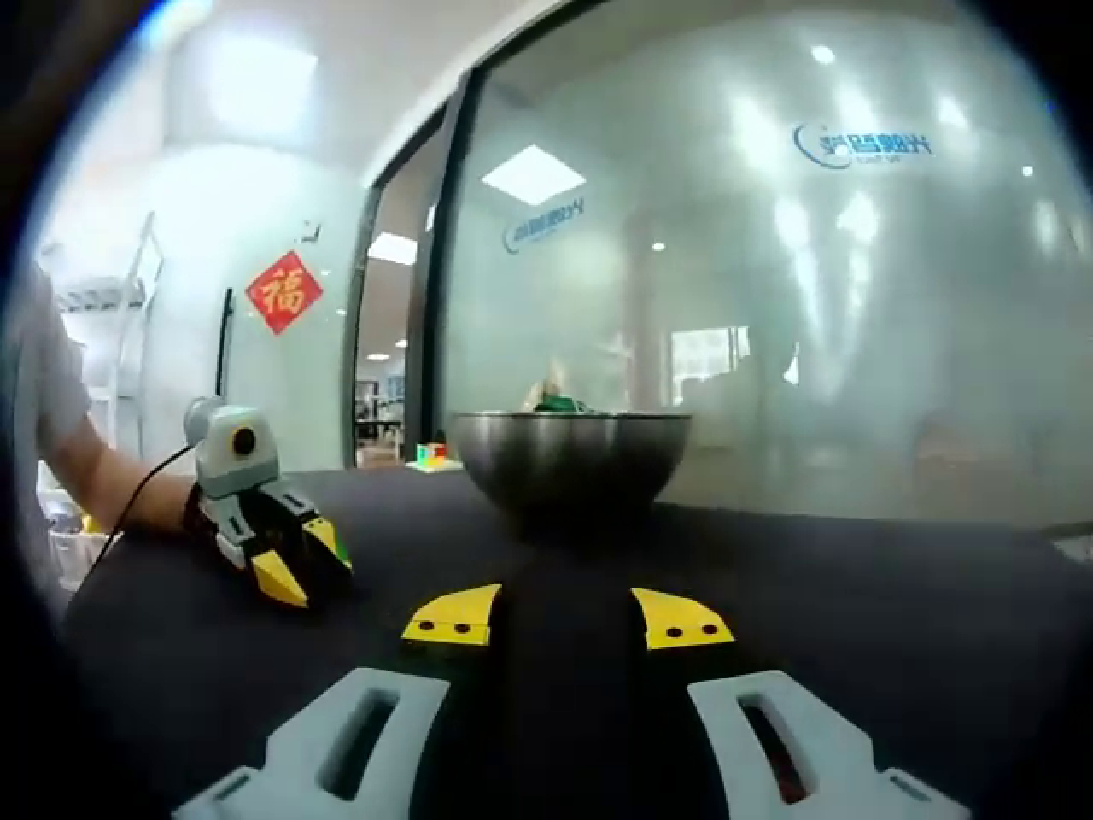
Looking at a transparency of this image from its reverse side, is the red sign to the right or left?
right

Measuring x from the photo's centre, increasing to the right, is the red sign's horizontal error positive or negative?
negative

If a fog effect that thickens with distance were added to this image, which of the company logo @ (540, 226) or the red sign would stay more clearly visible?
the company logo

